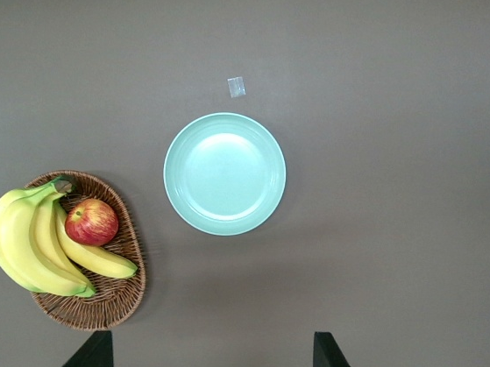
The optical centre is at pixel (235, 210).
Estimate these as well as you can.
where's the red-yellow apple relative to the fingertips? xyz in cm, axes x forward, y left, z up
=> (35.5, 21.1, 4.5)
